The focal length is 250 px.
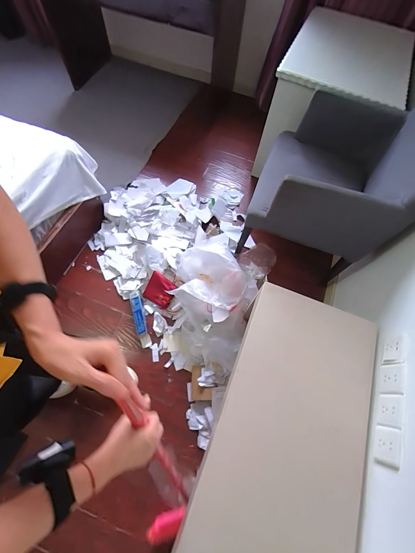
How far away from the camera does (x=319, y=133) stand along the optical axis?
4.339ft

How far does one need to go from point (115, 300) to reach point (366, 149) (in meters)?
1.421

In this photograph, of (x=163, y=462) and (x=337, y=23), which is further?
(x=337, y=23)

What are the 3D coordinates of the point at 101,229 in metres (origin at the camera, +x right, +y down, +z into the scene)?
(-0.637, -0.279, 1.497)

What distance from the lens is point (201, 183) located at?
1774 mm

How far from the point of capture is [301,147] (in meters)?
1.256

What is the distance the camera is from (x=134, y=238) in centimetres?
148.5

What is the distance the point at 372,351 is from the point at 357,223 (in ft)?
1.413

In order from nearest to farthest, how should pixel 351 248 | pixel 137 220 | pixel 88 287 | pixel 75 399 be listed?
pixel 351 248
pixel 75 399
pixel 88 287
pixel 137 220

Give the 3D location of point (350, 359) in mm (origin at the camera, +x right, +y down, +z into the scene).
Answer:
(479, 279, 836)

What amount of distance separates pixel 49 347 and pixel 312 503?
38.40 inches

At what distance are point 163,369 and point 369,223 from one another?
3.405 ft

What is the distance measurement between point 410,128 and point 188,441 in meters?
1.545

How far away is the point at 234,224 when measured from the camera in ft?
5.277

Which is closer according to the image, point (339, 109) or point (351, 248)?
point (351, 248)

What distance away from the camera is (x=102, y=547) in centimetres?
86.9

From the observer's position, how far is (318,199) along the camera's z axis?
2.804ft

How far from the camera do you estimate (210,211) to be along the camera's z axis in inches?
63.39

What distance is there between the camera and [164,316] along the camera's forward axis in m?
1.304

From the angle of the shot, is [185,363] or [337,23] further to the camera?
[337,23]

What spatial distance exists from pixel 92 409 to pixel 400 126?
1.753 meters

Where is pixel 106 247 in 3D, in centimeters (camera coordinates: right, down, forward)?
(-59.4, -17.2, 146.9)

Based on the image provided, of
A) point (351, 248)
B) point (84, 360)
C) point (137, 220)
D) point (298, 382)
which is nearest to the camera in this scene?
point (84, 360)
